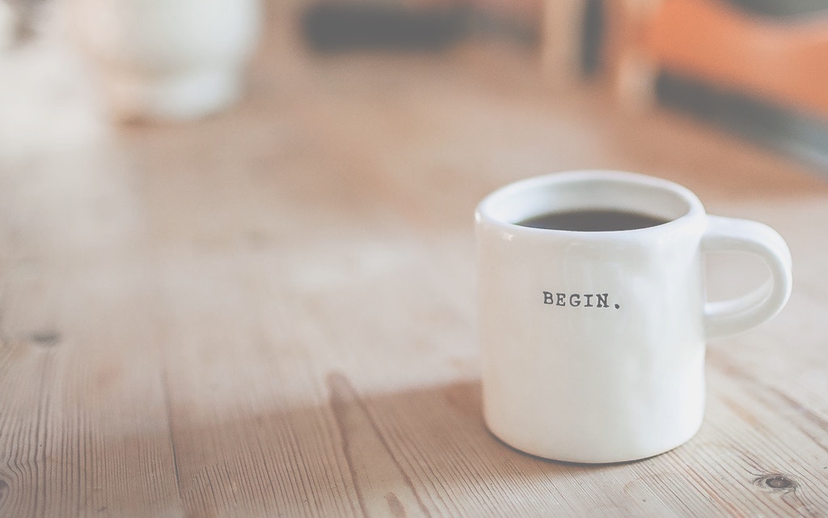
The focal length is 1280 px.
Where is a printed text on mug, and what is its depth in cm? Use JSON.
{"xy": [578, 300], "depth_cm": 46.0}
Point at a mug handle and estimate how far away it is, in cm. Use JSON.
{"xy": [758, 297], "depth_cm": 49.0}
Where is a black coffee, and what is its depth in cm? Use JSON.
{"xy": [592, 220], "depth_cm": 50.5}
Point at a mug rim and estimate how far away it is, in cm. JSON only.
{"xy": [585, 179], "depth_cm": 51.3}
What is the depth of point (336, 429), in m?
0.518
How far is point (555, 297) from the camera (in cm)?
46.3
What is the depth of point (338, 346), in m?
0.597
